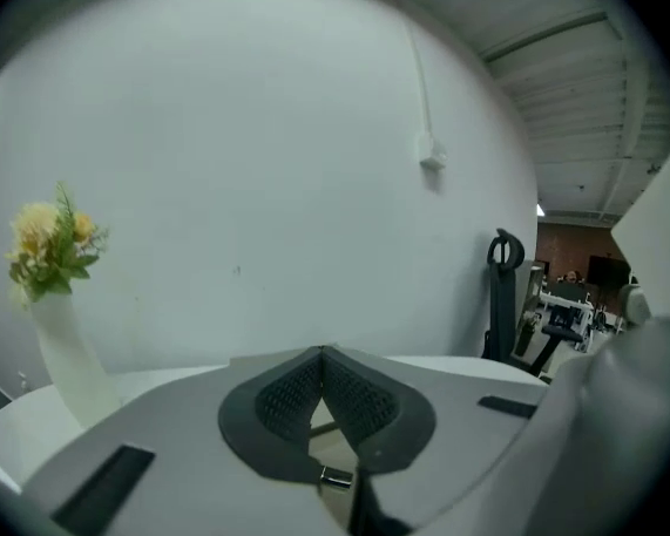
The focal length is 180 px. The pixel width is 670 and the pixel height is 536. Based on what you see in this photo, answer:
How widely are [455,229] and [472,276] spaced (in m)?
0.258

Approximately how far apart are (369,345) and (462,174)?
70.9cm

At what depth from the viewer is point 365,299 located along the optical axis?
47.0 centimetres

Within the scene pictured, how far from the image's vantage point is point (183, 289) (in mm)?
297

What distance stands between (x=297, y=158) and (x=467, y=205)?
2.147 feet

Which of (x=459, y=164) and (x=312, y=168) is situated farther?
(x=459, y=164)

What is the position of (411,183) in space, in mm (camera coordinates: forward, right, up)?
(465, 224, 242)

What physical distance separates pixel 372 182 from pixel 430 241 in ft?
0.889

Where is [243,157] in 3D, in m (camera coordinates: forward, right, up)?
(0.297, -0.184, 0.227)

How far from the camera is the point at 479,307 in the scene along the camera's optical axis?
76.6 centimetres

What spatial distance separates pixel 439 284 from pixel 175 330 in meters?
0.789

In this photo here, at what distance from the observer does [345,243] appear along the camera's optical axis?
0.418 m

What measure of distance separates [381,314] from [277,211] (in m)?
0.394

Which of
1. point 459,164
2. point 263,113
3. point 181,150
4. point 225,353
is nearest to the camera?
point 181,150

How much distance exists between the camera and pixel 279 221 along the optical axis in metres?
0.352

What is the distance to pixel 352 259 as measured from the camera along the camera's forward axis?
434mm

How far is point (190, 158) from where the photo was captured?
0.255 metres

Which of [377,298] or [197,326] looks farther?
[377,298]

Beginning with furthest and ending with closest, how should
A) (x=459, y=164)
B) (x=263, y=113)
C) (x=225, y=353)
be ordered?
(x=459, y=164) → (x=225, y=353) → (x=263, y=113)

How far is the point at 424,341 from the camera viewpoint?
61.5 cm

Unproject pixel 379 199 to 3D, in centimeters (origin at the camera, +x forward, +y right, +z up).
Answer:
(43.3, 11.6, 17.4)

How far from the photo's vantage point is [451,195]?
543mm
